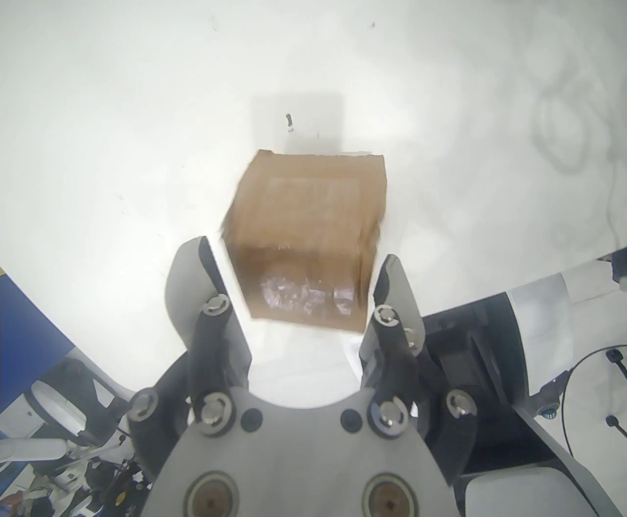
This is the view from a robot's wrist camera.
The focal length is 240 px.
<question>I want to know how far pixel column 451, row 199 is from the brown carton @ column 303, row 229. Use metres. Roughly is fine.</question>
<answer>roughly 0.14 m</answer>
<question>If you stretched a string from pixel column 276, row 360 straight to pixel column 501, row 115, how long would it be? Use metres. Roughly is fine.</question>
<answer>roughly 0.32 m</answer>
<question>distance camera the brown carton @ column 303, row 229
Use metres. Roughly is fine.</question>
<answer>roughly 0.10 m</answer>
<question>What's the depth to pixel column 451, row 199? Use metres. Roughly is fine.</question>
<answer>roughly 0.18 m</answer>
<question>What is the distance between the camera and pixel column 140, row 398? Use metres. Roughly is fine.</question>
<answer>roughly 0.07 m</answer>
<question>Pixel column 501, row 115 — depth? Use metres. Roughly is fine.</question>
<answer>roughly 0.15 m</answer>
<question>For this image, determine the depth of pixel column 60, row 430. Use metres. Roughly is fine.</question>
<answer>roughly 1.07 m</answer>
